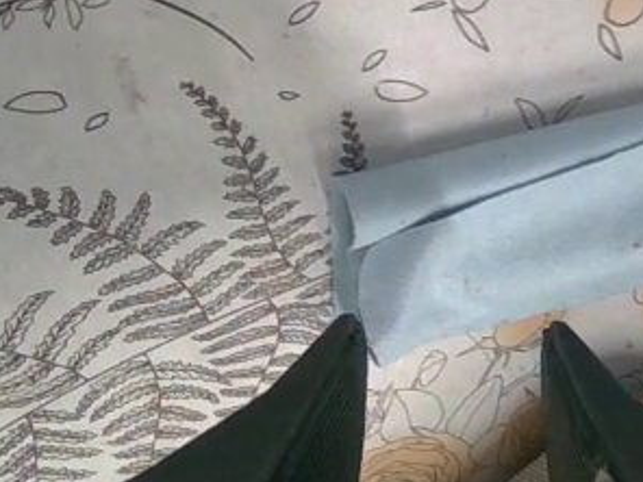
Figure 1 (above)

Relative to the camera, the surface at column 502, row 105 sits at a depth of 17 centimetres.
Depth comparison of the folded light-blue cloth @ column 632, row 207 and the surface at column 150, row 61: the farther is the folded light-blue cloth @ column 632, row 207.
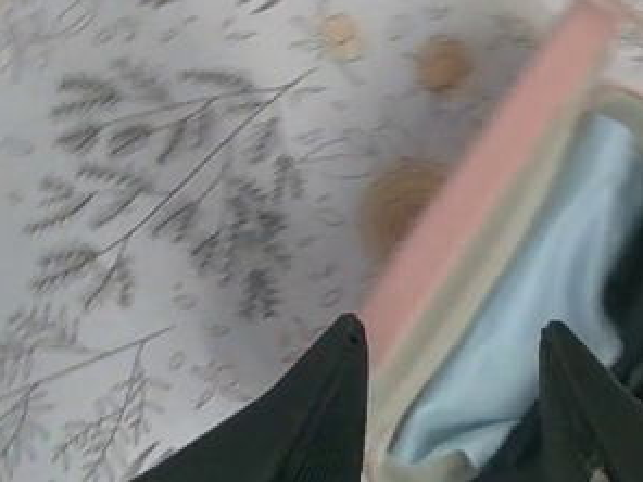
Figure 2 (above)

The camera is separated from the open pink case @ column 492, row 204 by 24 centimetres.
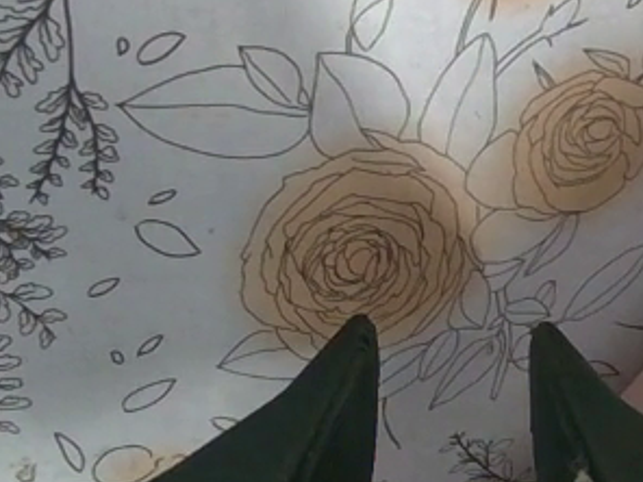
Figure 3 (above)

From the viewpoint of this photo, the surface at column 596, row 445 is 9 centimetres away.
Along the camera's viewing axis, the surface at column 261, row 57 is 13 centimetres out.
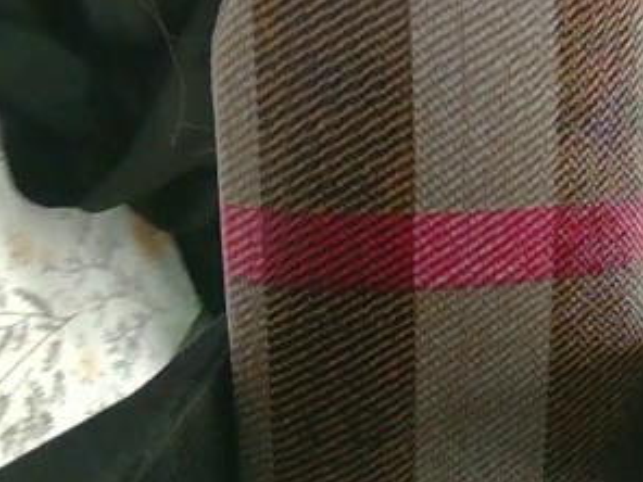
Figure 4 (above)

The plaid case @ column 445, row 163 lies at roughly 11 centimetres from the camera.
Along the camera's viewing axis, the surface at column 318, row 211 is 12 centimetres out.
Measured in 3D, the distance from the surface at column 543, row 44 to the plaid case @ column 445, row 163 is 2 centimetres.
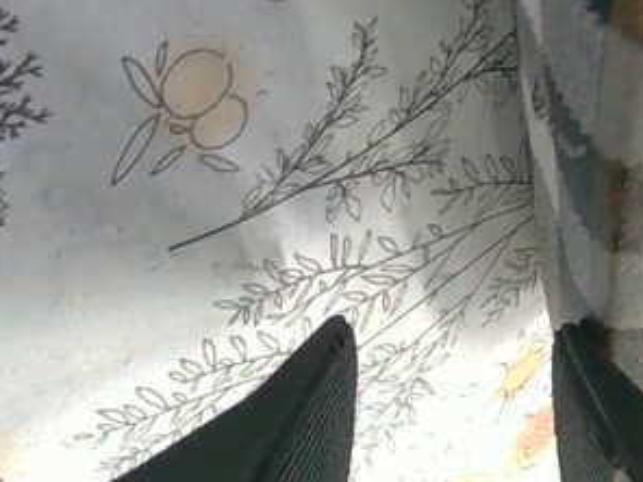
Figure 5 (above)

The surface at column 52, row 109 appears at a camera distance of 11 centimetres.
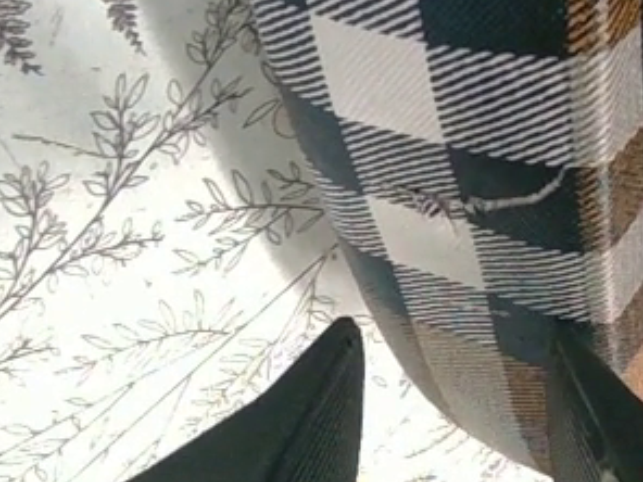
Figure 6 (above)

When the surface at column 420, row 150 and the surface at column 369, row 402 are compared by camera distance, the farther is the surface at column 369, row 402.
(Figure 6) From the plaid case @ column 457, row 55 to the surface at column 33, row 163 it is 8 centimetres.
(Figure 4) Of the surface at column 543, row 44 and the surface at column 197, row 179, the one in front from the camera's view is the surface at column 543, row 44.
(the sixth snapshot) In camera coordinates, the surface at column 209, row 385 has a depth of 21 centimetres.
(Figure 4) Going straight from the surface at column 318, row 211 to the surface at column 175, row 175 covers 36 centimetres.
